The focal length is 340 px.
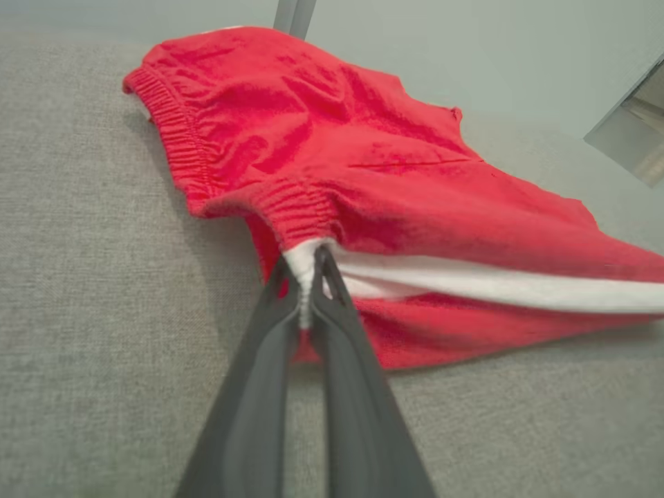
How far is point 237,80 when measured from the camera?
0.609 ft

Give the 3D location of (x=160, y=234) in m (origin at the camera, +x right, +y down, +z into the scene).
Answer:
(-0.074, -0.006, 0.139)

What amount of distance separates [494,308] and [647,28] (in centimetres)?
112.1

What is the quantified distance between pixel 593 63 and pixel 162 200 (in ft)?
3.68

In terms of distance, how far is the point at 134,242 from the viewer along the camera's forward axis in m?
0.13

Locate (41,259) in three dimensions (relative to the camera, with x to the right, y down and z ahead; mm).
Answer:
(-108, 4, 114)

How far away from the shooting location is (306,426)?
0.12 metres

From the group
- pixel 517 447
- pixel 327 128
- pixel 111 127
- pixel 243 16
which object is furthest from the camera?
pixel 243 16

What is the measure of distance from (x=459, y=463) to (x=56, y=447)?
0.450 ft

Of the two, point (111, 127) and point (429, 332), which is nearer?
point (429, 332)

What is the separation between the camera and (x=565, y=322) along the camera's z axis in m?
0.18

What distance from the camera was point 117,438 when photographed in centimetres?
9.4

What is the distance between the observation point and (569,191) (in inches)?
13.85

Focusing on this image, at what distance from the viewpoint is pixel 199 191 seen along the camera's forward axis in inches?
5.79

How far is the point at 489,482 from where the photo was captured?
135 mm

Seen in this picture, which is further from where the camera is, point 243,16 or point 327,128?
point 243,16

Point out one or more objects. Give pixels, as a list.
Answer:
- shorts (377, 173)

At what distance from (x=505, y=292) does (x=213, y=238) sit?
0.432ft
